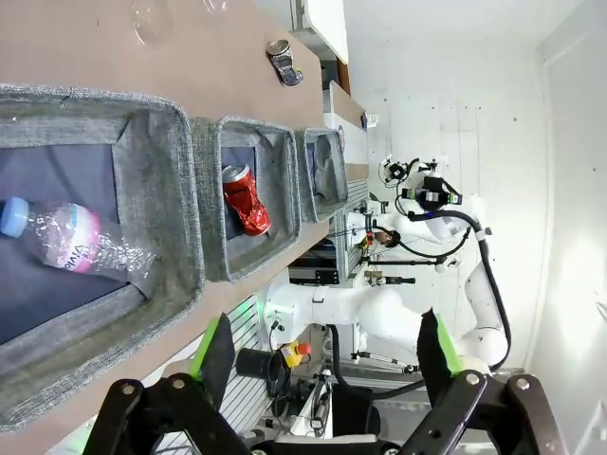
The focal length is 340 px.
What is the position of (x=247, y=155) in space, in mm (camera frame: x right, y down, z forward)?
(-110, -142, 618)

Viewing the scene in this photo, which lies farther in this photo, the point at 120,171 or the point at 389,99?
the point at 389,99

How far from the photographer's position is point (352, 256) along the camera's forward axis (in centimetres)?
225.5

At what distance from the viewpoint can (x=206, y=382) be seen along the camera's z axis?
0.345 ft

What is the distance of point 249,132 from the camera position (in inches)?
23.08

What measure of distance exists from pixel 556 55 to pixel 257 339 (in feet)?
12.059

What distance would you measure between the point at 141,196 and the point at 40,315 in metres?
0.177

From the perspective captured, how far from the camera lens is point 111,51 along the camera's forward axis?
0.311m

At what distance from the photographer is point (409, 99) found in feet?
11.229

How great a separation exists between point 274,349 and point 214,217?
2.431 feet

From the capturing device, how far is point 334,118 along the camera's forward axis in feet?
6.220

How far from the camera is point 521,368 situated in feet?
11.073

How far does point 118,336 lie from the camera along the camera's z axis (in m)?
0.291

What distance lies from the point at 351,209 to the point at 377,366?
119.8cm

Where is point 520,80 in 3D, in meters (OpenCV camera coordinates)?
(2.287, -1.637, 2.921)

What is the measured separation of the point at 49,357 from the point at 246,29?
2.106ft

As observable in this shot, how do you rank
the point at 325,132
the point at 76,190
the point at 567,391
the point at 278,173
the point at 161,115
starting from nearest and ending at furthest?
the point at 76,190, the point at 161,115, the point at 278,173, the point at 325,132, the point at 567,391

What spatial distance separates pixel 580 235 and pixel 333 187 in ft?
9.116

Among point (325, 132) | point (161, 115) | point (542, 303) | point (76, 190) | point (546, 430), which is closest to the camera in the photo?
point (546, 430)

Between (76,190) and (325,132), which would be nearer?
(76,190)

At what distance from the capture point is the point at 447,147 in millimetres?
3366

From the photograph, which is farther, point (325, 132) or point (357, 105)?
point (357, 105)

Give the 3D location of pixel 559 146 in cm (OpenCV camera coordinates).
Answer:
(255.3, -87.5, 273.2)
